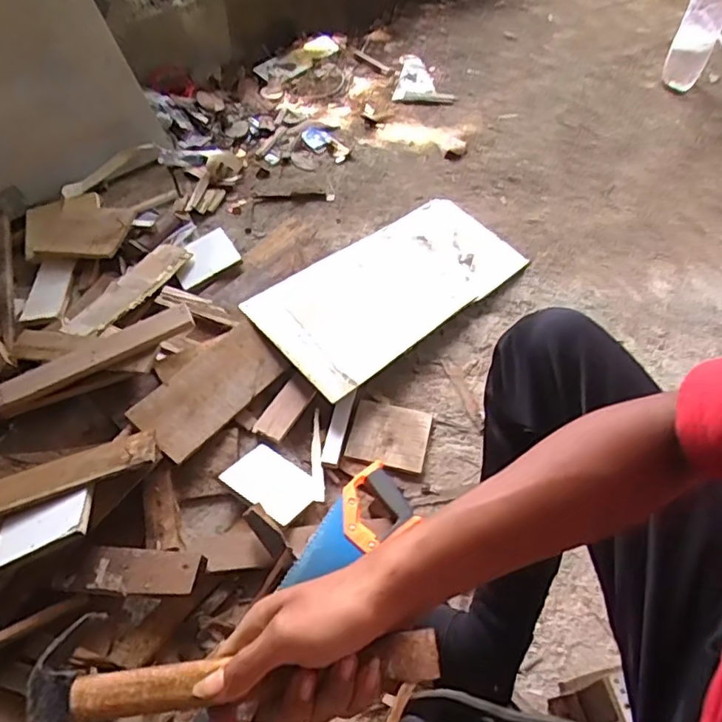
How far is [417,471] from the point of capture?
981 millimetres

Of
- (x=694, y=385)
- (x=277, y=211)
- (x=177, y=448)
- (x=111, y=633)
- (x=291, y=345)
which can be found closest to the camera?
(x=694, y=385)

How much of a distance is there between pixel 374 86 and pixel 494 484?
4.849 ft

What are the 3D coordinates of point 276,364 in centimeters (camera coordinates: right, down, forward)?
(-14.9, 0.6, 103.3)

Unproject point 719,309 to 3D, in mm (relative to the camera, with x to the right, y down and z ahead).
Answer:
(684, -98, 1119)

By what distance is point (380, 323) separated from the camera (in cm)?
111.6

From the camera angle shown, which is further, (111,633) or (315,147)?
(315,147)

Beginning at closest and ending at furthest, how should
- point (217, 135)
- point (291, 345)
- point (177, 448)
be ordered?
point (177, 448), point (291, 345), point (217, 135)

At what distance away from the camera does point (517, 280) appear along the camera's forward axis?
3.980 feet

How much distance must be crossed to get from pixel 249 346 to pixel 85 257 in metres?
0.458

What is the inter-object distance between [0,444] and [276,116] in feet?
3.438

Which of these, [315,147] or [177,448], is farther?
[315,147]

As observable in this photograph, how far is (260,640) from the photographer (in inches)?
13.28

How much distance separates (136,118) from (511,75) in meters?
1.008

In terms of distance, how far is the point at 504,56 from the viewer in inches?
65.45

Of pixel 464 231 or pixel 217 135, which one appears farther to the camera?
pixel 217 135

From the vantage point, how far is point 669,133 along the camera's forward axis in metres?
1.449

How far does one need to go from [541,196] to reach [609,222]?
16.6 cm

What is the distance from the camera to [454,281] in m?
1.197

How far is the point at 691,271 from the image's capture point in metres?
1.176

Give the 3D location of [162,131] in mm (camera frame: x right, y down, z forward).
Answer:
(-497, -574, 1466)

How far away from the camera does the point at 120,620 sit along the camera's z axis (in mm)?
834

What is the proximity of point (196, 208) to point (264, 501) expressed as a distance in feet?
2.603
